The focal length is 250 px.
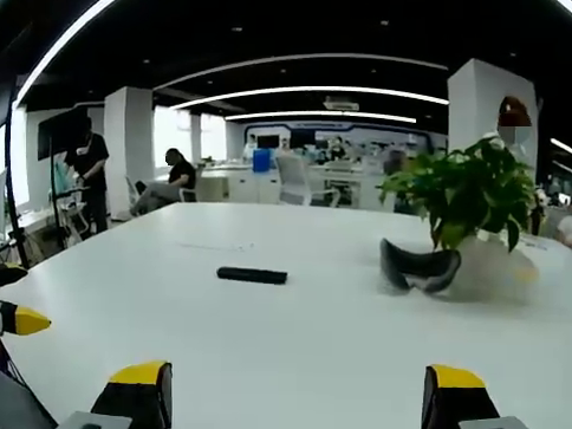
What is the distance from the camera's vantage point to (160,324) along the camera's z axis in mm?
337

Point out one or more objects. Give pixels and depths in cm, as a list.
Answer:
- plant (465,197): 37.4 cm

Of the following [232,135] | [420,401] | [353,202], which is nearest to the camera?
[420,401]

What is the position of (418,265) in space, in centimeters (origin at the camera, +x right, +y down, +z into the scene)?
(27.7, 10.0, 46.1)

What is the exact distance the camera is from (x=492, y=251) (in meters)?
0.351

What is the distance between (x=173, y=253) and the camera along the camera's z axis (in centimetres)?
62.3

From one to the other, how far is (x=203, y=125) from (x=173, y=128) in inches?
28.88

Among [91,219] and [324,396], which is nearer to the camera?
[324,396]

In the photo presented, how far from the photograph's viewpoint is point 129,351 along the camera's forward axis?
26.7 cm

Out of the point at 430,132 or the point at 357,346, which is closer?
the point at 357,346

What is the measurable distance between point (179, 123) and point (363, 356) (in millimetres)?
5453

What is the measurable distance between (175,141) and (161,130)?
455mm

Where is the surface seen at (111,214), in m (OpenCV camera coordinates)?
(-2.820, -0.095, 3.340)

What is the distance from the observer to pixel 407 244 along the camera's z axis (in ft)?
2.265

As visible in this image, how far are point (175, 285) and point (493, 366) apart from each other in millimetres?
582

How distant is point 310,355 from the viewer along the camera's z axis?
28.8 centimetres

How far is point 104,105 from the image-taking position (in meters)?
3.222

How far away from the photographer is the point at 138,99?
3.348 meters
